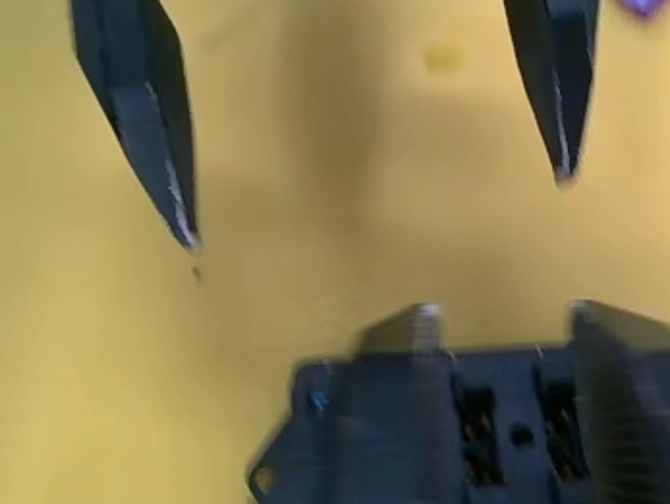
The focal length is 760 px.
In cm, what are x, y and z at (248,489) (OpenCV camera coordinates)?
(-1.9, 5.3, 17.1)

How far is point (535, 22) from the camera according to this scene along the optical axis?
152 mm

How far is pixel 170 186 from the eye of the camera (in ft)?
0.50

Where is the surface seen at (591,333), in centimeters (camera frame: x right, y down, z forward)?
(3.2, 1.0, 9.0)

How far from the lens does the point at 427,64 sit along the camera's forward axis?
221mm

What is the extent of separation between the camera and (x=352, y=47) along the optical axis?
224 mm

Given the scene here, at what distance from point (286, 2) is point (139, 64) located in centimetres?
9.2

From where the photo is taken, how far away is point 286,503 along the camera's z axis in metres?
0.07

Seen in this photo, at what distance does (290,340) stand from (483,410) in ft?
0.18

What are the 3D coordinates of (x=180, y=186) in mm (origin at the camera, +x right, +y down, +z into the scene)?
(-30, -13, 154)

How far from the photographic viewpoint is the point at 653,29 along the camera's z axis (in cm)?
22.6

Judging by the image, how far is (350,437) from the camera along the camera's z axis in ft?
0.23

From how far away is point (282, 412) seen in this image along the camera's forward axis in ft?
0.59

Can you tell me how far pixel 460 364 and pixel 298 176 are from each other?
7.6 cm

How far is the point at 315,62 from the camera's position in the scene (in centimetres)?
22.2
